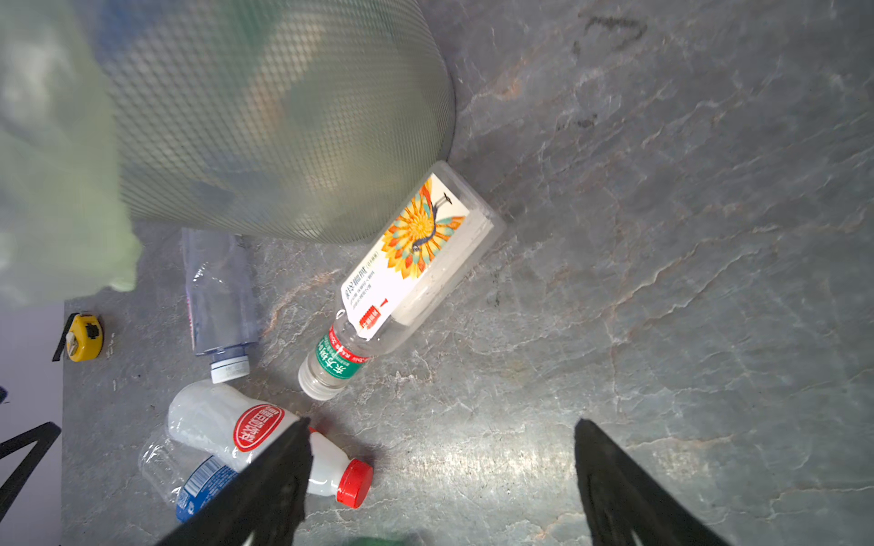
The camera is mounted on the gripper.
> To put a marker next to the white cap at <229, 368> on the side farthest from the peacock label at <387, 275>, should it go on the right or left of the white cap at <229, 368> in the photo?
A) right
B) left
B
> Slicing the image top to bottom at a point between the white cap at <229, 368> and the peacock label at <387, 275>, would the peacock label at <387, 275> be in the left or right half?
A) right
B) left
A
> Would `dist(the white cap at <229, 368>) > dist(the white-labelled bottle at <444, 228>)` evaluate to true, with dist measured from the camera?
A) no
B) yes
B
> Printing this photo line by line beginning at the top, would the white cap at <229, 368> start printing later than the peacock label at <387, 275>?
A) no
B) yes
B
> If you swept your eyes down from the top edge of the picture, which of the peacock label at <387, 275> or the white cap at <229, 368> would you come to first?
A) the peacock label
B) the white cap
A
